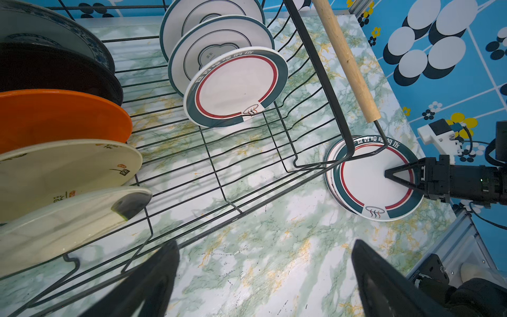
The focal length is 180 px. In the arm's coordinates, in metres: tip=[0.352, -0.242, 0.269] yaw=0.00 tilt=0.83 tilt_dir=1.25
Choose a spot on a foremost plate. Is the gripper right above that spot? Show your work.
Foremost plate: pixel (78, 227)
Going straight down, the gripper lands at: (216, 221)
Gap right in the image ≈ -0.177 m
Gap up in the image ≈ 0.000 m
Image right, in the arm's axes = (cos(yaw), sin(yaw)) = (cos(0.00), sin(0.00)) = (1.000, 0.000)
Image up, in the arm's axes = (-sin(yaw), cos(yaw)) = (0.000, 1.000)
Move = gap right × image right + gap up × image up = -0.177 × (1.000, 0.000) + 0.000 × (0.000, 1.000) = (-0.177, 0.000) m
Target = tip + move = (0.352, -0.242) + (-0.177, 0.000) = (0.175, -0.242) m
Length of the move = √((-0.177)² + 0.000²) = 0.177 m
Lined up (within 0.02 m)? 0.177 ≥ 0.02, so no
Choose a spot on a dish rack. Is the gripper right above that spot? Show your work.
Dish rack: pixel (277, 132)
Going straight down, the gripper lands at: (216, 221)
Gap right in the image ≈ 0.123 m
Gap up in the image ≈ 0.175 m
Image right, in the arm's axes = (cos(yaw), sin(yaw)) = (cos(0.00), sin(0.00)) = (1.000, 0.000)
Image up, in the arm's axes = (-sin(yaw), cos(yaw)) = (0.000, 1.000)
Move = gap right × image right + gap up × image up = 0.123 × (1.000, 0.000) + 0.175 × (0.000, 1.000) = (0.123, 0.175) m
Target = tip + move = (0.352, -0.242) + (0.123, 0.175) = (0.475, -0.067) m
Length of the move = √(0.123² + 0.175²) = 0.214 m
Lined up (within 0.02 m)? 0.214 ≥ 0.02, so no
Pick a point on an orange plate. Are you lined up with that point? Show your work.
Orange plate: pixel (71, 110)
Going straight down, the gripper lands at: (216, 221)
Gap right in the image ≈ -0.182 m
Gap up in the image ≈ 0.121 m
Image right, in the arm's axes = (cos(yaw), sin(yaw)) = (cos(0.00), sin(0.00)) = (1.000, 0.000)
Image up, in the arm's axes = (-sin(yaw), cos(yaw)) = (0.000, 1.000)
Move = gap right × image right + gap up × image up = -0.182 × (1.000, 0.000) + 0.121 × (0.000, 1.000) = (-0.182, 0.121) m
Target = tip + move = (0.352, -0.242) + (-0.182, 0.121) = (0.170, -0.121) m
Length of the move = √((-0.182)² + 0.121²) = 0.219 m
Lined up (within 0.02 m)? 0.219 ≥ 0.02, so no
